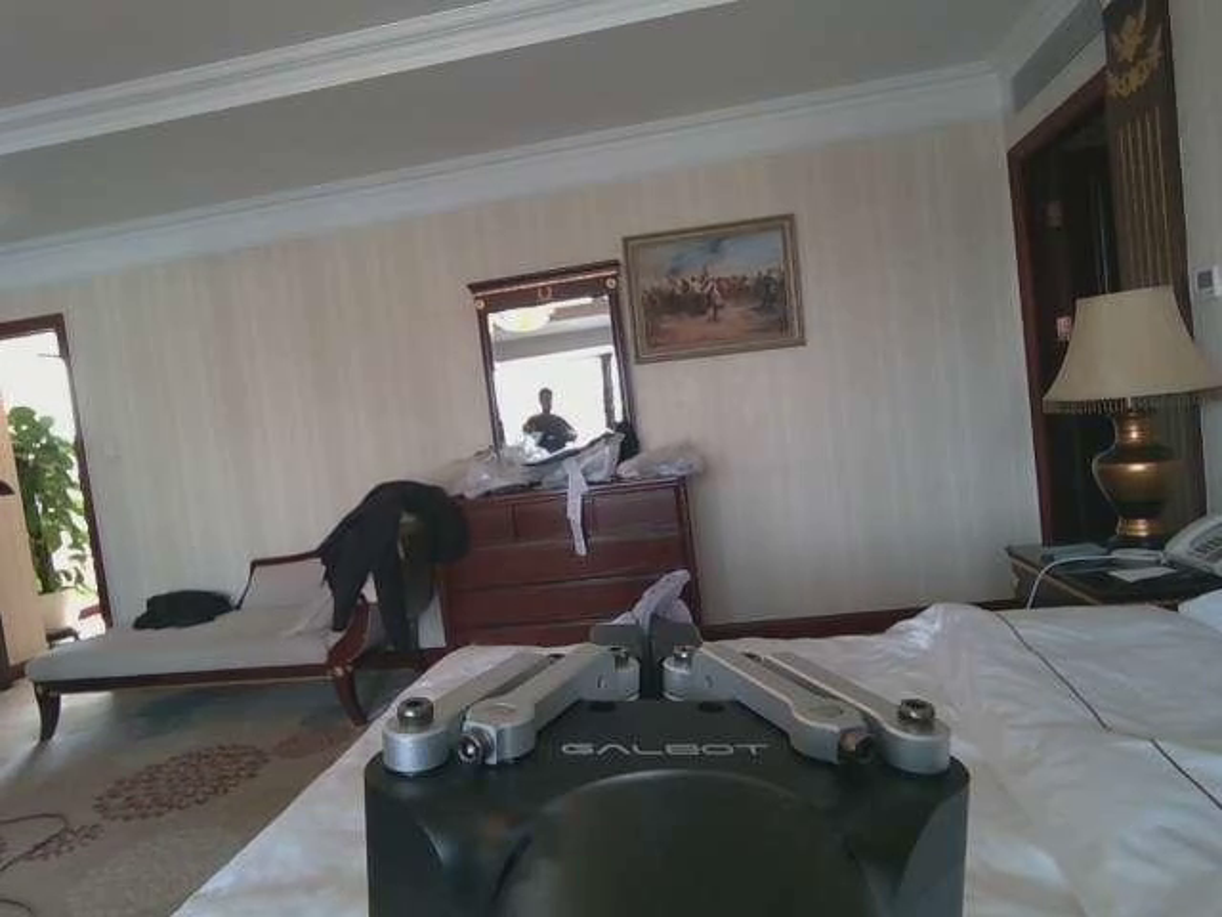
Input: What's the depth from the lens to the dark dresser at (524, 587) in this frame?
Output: 333.3 cm
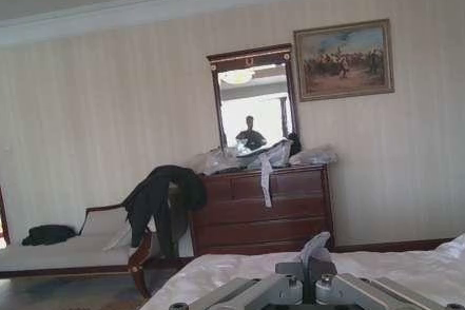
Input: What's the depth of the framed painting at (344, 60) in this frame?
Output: 355.0 cm
